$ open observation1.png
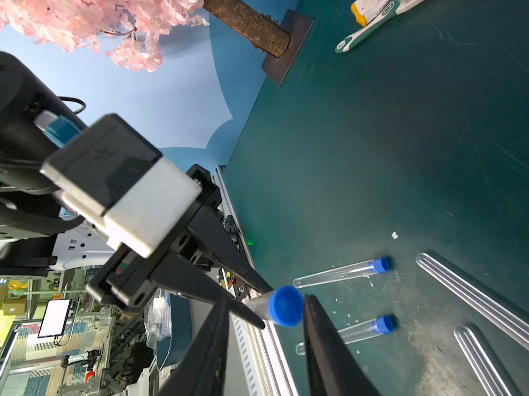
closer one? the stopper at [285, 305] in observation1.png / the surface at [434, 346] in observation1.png Of the stopper at [285, 305] in observation1.png and the surface at [434, 346] in observation1.png, the camera is closer to the stopper at [285, 305] in observation1.png.
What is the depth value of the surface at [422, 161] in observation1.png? The camera sees the surface at [422, 161] in observation1.png at a depth of 25.7 cm.
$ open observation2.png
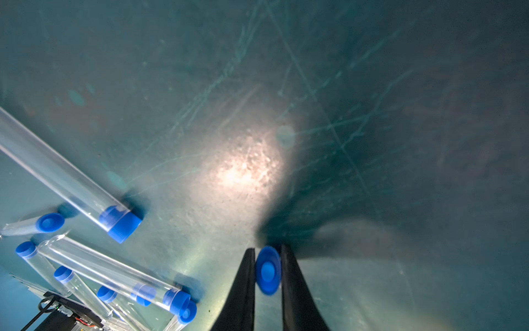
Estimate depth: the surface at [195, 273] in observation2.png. In camera coordinates, the surface at [195, 273] in observation2.png has a depth of 14.1 cm.
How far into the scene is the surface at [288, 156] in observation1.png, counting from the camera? Looking through the camera, the surface at [288, 156] in observation1.png is about 45.7 cm away.
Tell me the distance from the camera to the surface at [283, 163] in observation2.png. The distance between the lens and the surface at [283, 163] in observation2.png is 6.9 cm.
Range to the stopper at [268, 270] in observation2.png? From where the picture was taken, the stopper at [268, 270] in observation2.png is about 8.6 cm away.
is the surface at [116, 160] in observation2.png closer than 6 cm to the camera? No.
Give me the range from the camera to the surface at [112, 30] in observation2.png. The camera sees the surface at [112, 30] in observation2.png at a depth of 6.3 cm.
